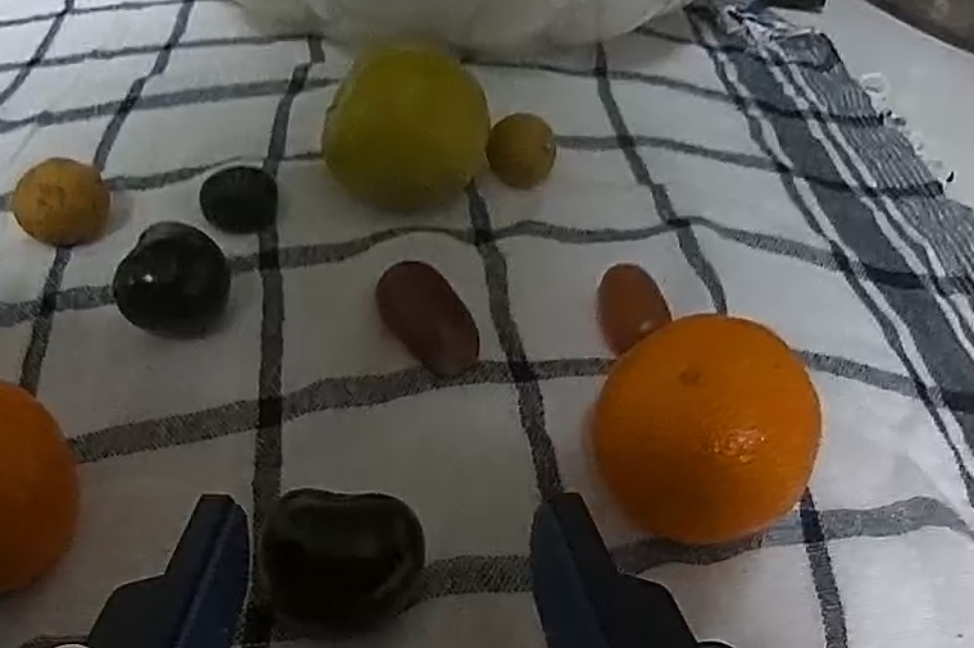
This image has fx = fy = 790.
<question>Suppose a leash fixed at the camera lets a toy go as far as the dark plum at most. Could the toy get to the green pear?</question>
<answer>No</answer>
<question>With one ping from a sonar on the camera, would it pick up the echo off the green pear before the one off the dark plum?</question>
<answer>No</answer>
